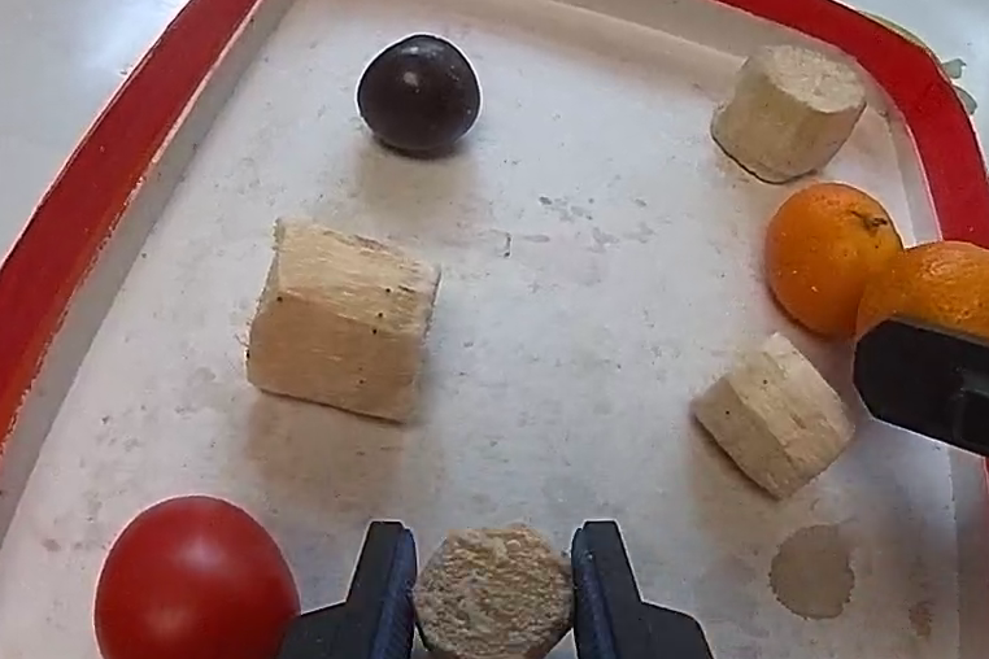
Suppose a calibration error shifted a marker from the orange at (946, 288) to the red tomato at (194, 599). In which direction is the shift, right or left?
Left.
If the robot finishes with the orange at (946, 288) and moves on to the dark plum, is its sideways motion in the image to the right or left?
Left.
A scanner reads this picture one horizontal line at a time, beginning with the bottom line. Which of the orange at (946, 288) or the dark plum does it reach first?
The orange.
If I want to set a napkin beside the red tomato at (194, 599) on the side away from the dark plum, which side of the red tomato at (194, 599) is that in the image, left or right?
Left.
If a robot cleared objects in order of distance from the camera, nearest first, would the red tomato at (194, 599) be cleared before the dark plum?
Yes.
